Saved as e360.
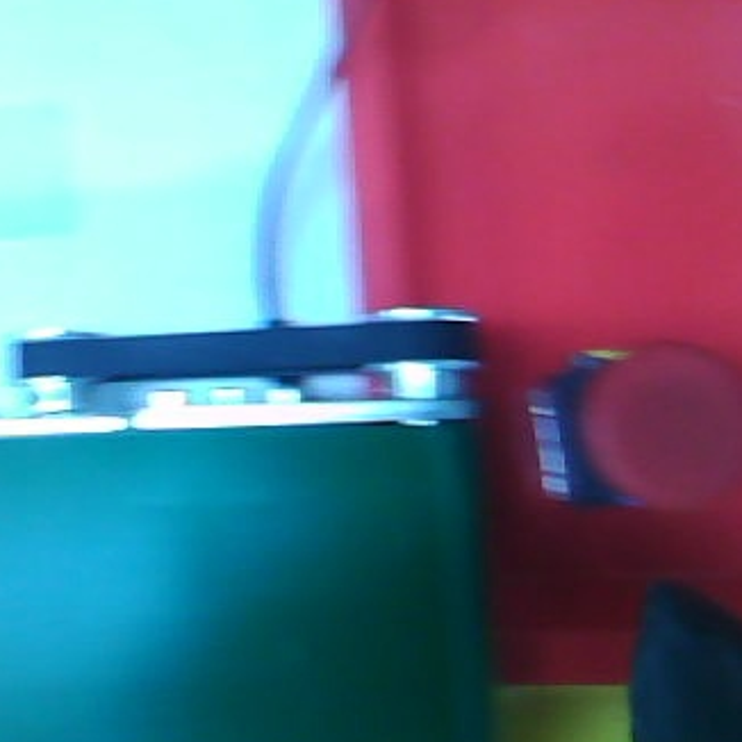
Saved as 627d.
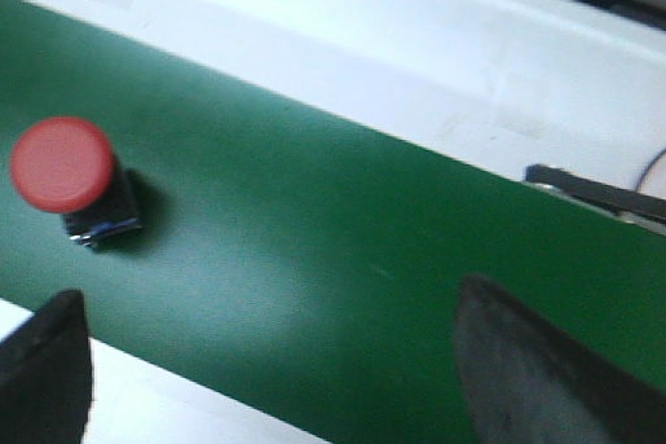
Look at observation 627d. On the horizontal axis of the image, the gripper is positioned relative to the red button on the right.
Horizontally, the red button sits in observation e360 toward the right.
